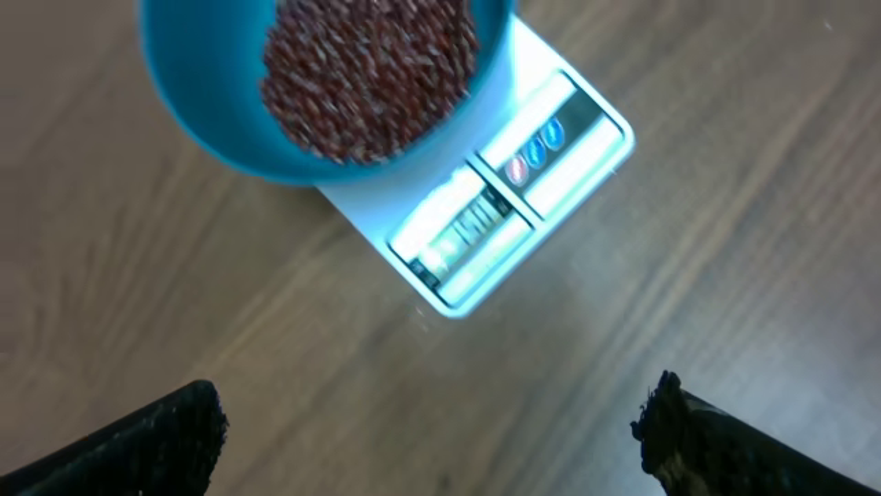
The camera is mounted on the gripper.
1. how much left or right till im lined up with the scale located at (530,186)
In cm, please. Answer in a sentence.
With respect to the gripper tips, the lateral displacement of the scale located at (530,186) is 5.0 centimetres to the right.
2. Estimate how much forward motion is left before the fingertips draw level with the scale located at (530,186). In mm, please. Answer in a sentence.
Along the gripper's pointing direction, the scale located at (530,186) lies ahead of the fingertips by 174 millimetres.
